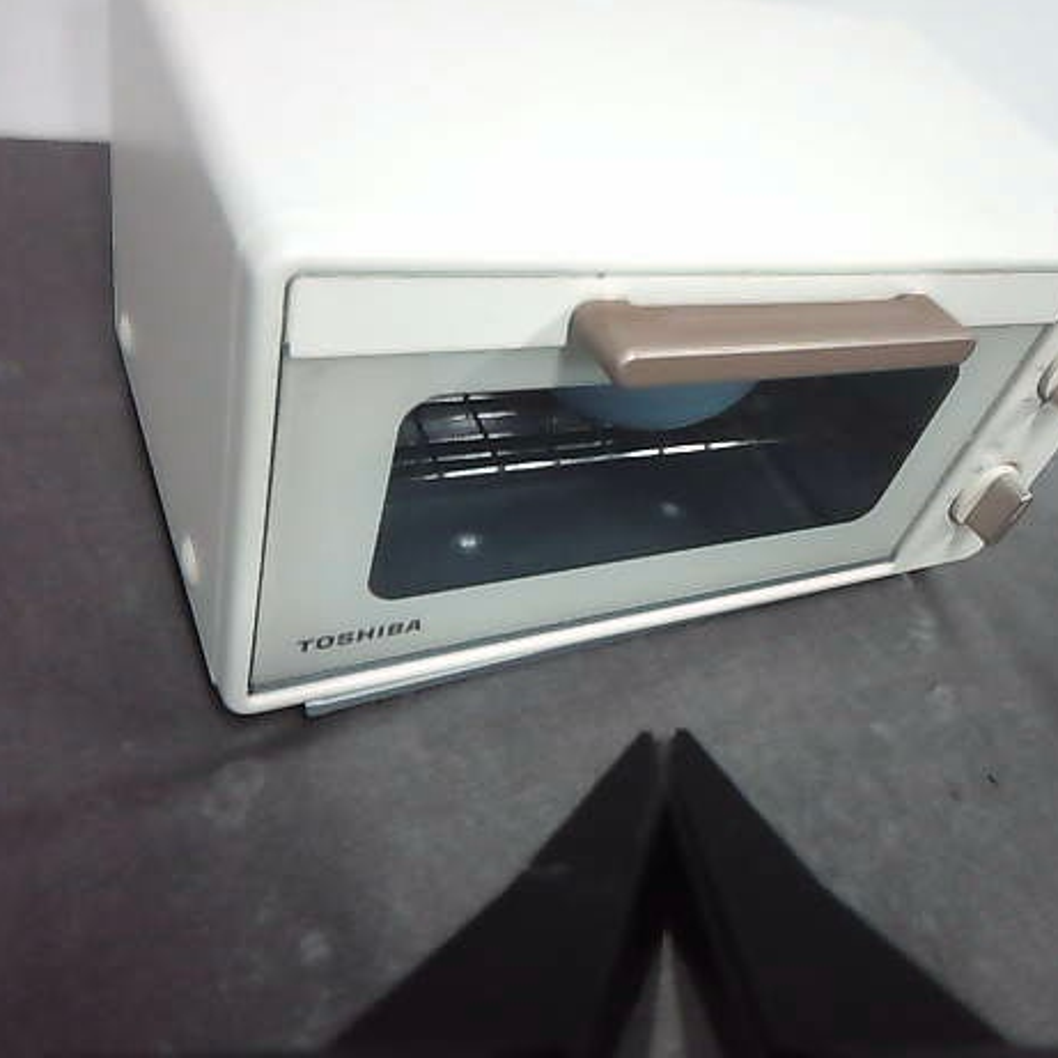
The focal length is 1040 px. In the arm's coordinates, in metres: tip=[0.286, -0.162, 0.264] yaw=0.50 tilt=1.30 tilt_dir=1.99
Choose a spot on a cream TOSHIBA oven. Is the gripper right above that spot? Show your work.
Cream TOSHIBA oven: pixel (565, 310)
Where the gripper would land: below the image
Error right in the image ≈ -0.020 m
Error up in the image ≈ 0.174 m
Image right, in the arm's axes = (cos(yaw), sin(yaw)) = (cos(0.50), sin(0.50)) = (0.878, 0.479)
Image up, in the arm's axes = (-sin(yaw), cos(yaw)) = (-0.479, 0.878)
Move = error right * image right + error up * image up = -0.020 * (0.878, 0.479) + 0.174 * (-0.479, 0.878) = (-0.101, 0.143) m
New position = tip + move = (0.286, -0.162) + (-0.101, 0.143) = (0.185, -0.019) m
Length of the move = sqrt((-0.101)^2 + 0.143^2) = 0.175 m
Lined up (within 0.02 m)? 0.175 >= 0.02, so no
